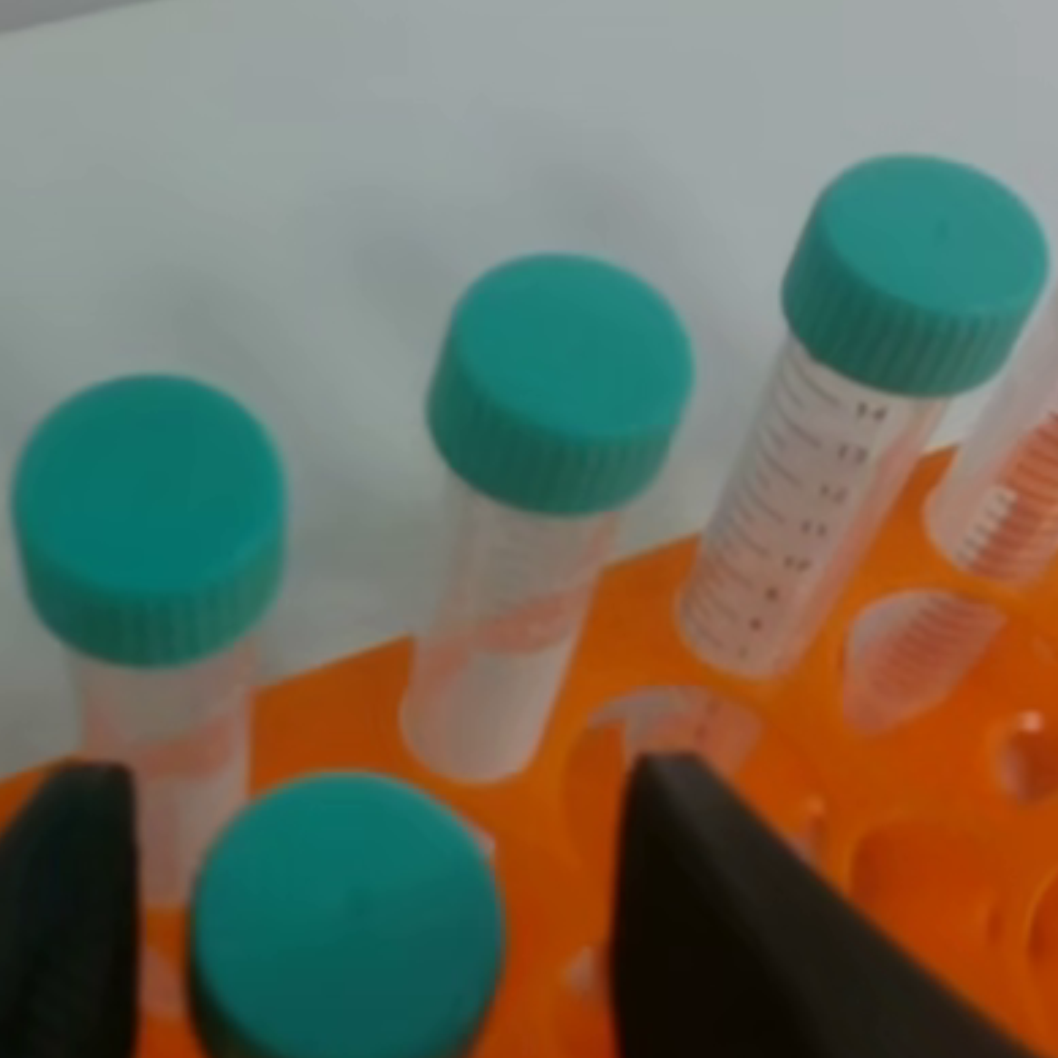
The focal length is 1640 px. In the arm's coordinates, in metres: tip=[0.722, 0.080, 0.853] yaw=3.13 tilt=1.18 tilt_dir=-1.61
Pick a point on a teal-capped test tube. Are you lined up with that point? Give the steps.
Teal-capped test tube: at (346, 928)
Where the gripper would land if it went straight down: (381, 880)
Offset right in the image ~ -0.004 m
Offset up in the image ~ -0.013 m
Image right, in the arm's axes = (cos(yaw), sin(yaw)) = (cos(3.13), sin(3.13)) = (-1.000, 0.012)
Image up, in the arm's axes = (-sin(yaw), cos(yaw)) = (-0.012, -1.000)
Move = offset right * image right + offset up * image up = -0.004 * (-1.000, 0.012) + (-0.013) * (-0.012, -1.000) = (0.004, 0.013) m
New position = tip + move = (0.722, 0.080) + (0.004, 0.013) = (0.726, 0.093) m
Distance to move = sqrt(0.004**2 + 0.013**2) = 0.014 m
Lined up (within 0.02 m)? 0.014 < 0.02, so yes
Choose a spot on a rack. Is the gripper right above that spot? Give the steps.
Rack: at (977, 849)
Where the gripper would land if it went straight down: (381, 880)
Offset right in the image ~ 0.080 m
Offset up in the image ~ 0.043 m
Image right, in the arm's axes = (cos(yaw), sin(yaw)) = (cos(3.13), sin(3.13)) = (-1.000, 0.012)
Image up, in the arm's axes = (-sin(yaw), cos(yaw)) = (-0.012, -1.000)
Move = offset right * image right + offset up * image up = 0.080 * (-1.000, 0.012) + 0.043 * (-0.012, -1.000) = (-0.081, -0.042) m
New position = tip + move = (0.722, 0.080) + (-0.081, -0.042) = (0.641, 0.038) m
Distance to move = sqrt((-0.081)**2 + (-0.042)**2) = 0.091 m
Lined up (within 0.02 m)? 0.091 >= 0.02, so no
